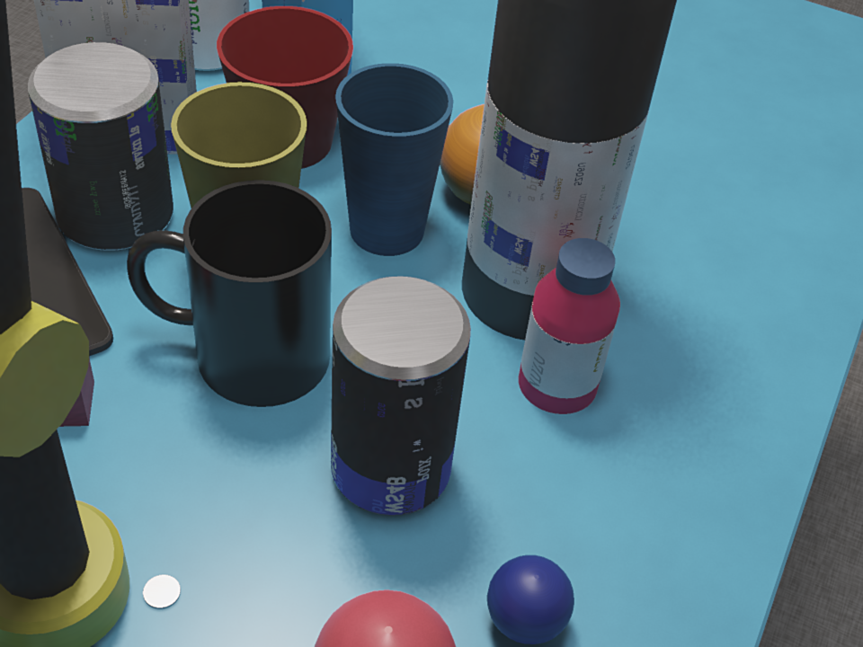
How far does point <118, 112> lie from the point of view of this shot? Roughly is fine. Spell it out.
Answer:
sixty-eight centimetres
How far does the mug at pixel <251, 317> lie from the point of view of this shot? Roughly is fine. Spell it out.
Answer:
sixty-three centimetres
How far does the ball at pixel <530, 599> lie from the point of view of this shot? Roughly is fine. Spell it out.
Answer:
fifty-seven centimetres
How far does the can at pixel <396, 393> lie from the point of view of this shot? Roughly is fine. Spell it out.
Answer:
fifty-six centimetres
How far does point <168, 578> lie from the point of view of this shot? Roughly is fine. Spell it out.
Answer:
sixty-one centimetres
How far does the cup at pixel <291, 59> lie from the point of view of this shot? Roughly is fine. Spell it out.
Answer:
eighty-three centimetres
